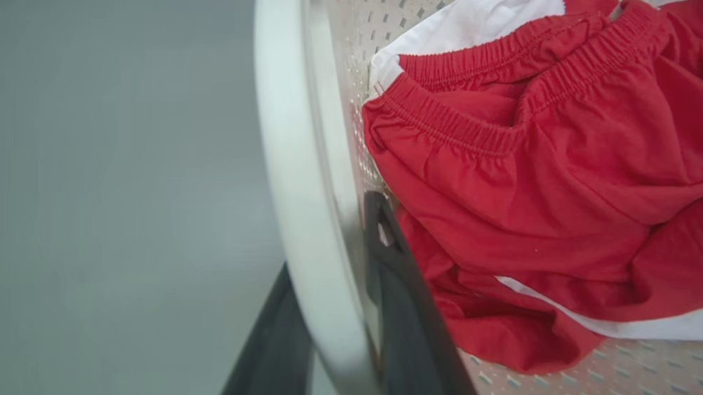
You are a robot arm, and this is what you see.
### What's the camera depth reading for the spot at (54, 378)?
approximately 23.3 centimetres

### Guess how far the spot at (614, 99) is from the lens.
approximately 14.5 centimetres

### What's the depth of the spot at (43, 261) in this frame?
approximately 23.8 centimetres

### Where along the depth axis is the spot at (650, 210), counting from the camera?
approximately 14.7 centimetres

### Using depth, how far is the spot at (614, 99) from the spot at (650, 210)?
approximately 5.0 centimetres

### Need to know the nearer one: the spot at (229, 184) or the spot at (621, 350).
the spot at (621, 350)

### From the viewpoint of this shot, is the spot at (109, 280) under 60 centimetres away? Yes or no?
yes

